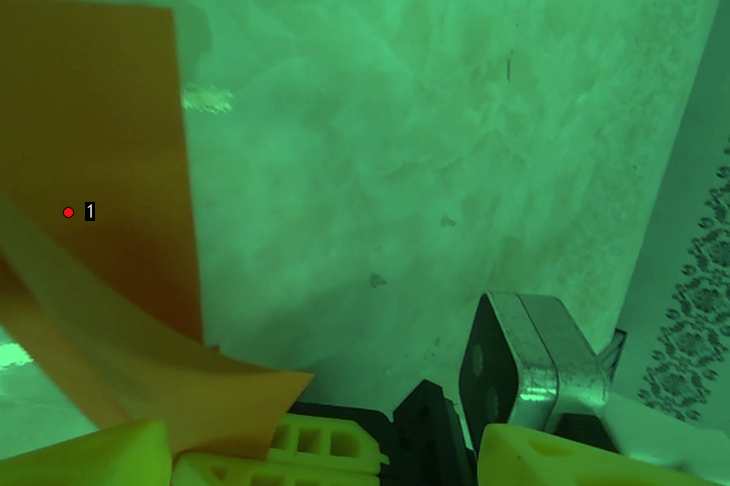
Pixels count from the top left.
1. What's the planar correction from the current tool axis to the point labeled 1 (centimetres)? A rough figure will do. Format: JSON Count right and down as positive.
{"right_cm": -6, "down_cm": -3}
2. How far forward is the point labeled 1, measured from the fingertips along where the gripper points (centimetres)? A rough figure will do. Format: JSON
{"value_cm": 4}
